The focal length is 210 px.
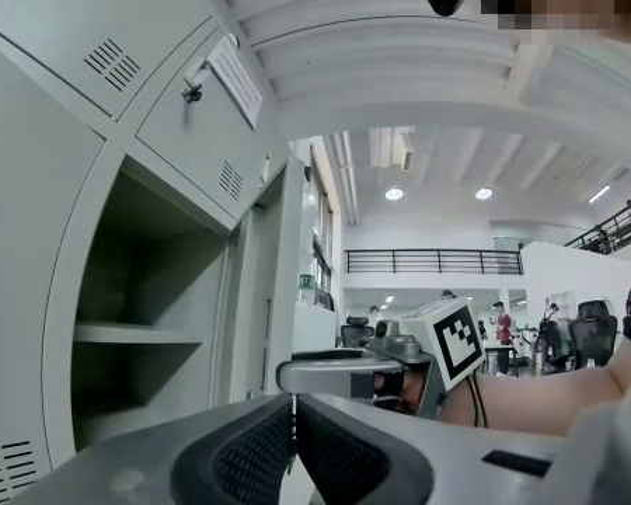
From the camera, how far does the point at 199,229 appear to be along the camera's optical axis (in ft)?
1.458

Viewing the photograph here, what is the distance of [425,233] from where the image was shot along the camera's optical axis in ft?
21.043

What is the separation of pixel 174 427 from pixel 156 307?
0.509 m

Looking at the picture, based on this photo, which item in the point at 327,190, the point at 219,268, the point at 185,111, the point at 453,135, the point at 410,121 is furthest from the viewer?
the point at 327,190

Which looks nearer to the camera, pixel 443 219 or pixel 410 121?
pixel 410 121

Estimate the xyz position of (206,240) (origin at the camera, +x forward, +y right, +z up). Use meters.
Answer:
(0.440, -0.241, 0.033)

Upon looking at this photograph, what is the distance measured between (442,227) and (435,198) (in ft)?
3.189

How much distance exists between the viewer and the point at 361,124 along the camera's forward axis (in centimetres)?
151.9

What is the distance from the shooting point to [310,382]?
0.470 ft

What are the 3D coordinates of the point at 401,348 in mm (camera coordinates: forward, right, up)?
(172, 79, -83)

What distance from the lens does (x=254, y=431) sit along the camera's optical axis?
0.057 meters

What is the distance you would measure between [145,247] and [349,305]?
6.480m

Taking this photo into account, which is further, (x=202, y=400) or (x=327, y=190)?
(x=327, y=190)

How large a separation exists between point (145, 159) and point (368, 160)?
586.5cm

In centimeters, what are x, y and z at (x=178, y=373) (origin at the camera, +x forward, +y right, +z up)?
(34.6, -29.0, -25.2)

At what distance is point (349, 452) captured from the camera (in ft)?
0.178

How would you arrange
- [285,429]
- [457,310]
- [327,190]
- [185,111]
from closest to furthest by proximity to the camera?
[285,429], [457,310], [185,111], [327,190]

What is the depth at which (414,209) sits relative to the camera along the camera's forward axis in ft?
21.699

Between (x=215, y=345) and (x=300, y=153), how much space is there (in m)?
2.662

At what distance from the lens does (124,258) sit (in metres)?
0.474

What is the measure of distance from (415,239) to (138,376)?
7104 millimetres

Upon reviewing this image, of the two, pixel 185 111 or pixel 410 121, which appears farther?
pixel 410 121

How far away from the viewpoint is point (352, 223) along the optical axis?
23.617ft
